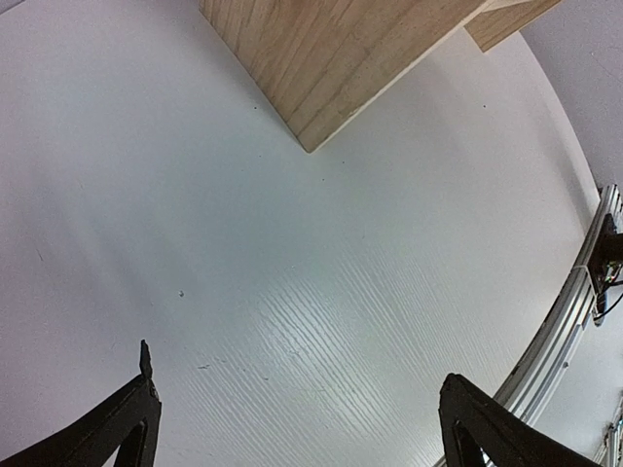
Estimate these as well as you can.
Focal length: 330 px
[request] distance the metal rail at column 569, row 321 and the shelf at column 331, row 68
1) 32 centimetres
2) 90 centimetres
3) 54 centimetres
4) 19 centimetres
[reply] 3
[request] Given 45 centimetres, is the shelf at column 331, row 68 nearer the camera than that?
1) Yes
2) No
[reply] 1
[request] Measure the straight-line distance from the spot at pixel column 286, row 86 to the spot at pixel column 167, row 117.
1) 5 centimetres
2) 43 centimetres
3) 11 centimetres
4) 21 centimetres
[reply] 3
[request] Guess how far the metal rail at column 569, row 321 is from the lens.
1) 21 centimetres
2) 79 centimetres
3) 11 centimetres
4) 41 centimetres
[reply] 4
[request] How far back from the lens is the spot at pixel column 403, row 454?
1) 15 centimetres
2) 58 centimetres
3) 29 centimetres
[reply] 3
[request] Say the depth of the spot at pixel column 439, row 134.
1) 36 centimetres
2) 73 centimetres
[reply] 1
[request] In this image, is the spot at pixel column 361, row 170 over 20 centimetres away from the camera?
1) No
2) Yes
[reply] 2
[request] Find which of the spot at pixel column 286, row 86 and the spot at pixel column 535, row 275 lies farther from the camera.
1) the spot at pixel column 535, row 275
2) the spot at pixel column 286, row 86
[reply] 1
